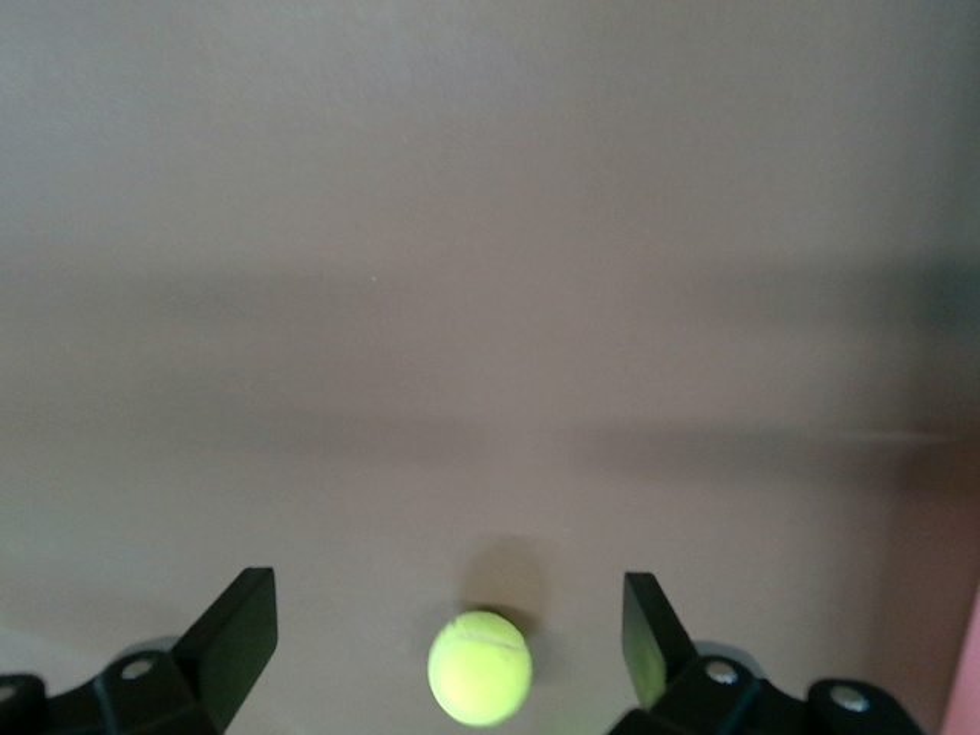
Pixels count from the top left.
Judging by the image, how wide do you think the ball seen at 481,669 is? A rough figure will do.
Around 70 millimeters, I'd say.

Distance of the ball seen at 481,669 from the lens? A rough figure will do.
The camera is 368 millimeters from the ball seen at 481,669.

